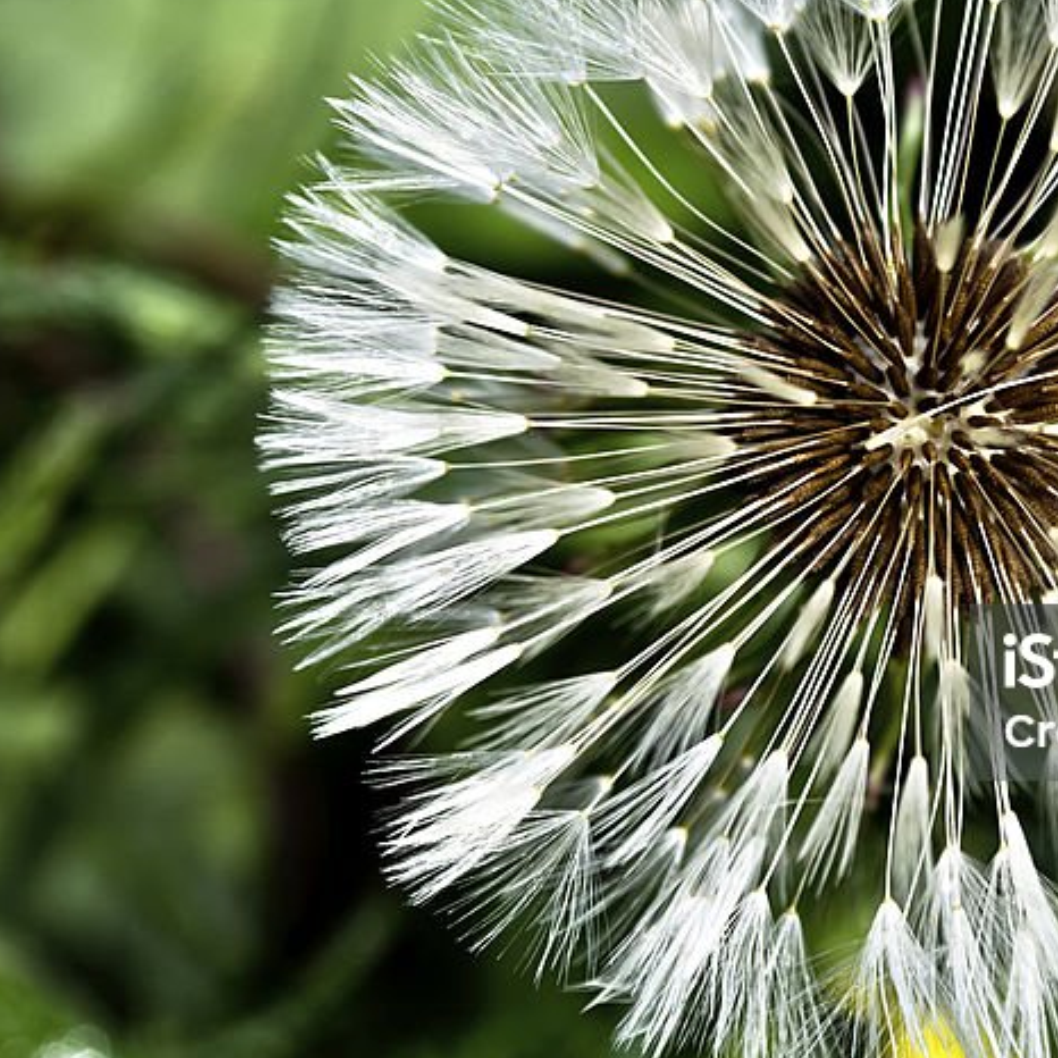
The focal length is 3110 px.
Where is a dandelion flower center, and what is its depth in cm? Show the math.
Pixel: (927, 416)
Endpoints: (838, 257), (1029, 598)
Apparent span = sqrt((1029 - 838)^2 + (598 - 257)^2) = 391 px
True span ≈ 1.4 cm
Distance from the camera = focal length * true span / apparent span = 3110 * 1.4 / 391 = 11.1 cm
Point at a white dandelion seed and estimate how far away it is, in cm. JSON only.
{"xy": [888, 416], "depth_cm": 10.9}
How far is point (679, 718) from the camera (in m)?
0.109
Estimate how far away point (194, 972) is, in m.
0.159
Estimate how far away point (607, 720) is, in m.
0.108
